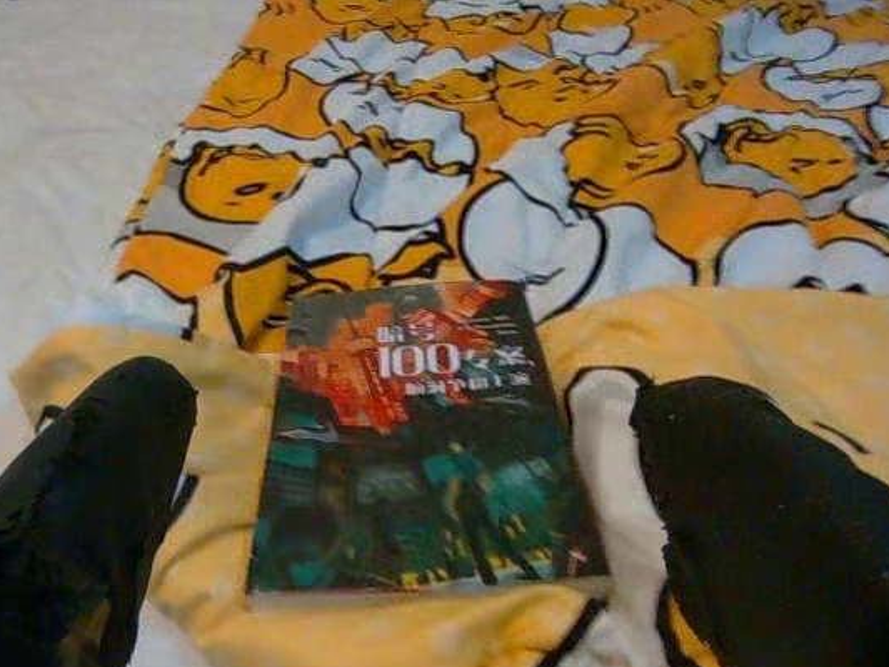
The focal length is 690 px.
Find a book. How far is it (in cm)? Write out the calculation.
Location: (421, 439)
Edge pixels: (271, 443), (566, 433)
Size in pixels = √((566 - 271)² + (443 - 433)²) = 295 px
Physical size ≈ 13.5 cm
Distance = focal length × physical size / size in pixels = 690 × 13.5 / 295 = 31.6 cm
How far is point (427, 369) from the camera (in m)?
0.355
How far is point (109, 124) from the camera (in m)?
0.692
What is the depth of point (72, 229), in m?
0.536
